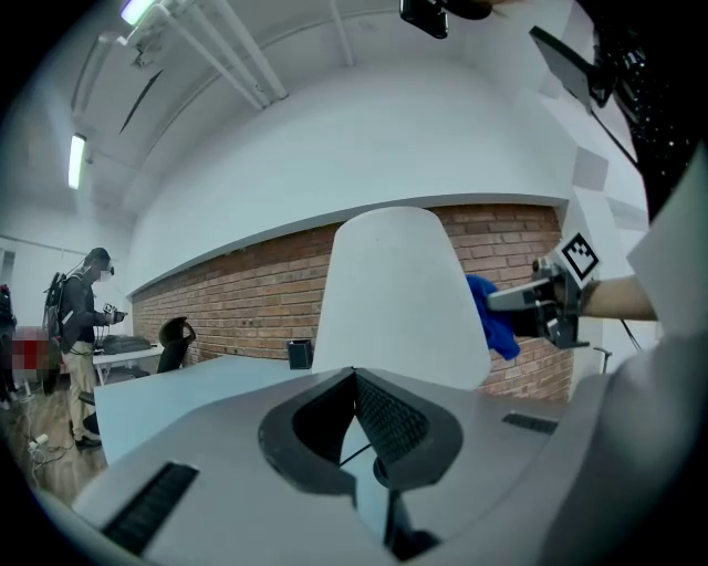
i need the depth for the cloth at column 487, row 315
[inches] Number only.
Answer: 8.2
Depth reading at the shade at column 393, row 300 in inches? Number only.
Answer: 5.1
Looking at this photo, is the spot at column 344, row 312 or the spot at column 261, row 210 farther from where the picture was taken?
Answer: spot at column 261, row 210
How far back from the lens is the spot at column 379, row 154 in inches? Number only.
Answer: 26.4
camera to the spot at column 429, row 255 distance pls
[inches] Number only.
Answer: 5.5
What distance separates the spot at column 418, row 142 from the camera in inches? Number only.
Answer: 25.0
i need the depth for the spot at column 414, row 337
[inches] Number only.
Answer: 4.7
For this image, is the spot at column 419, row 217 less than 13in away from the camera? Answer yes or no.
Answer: yes
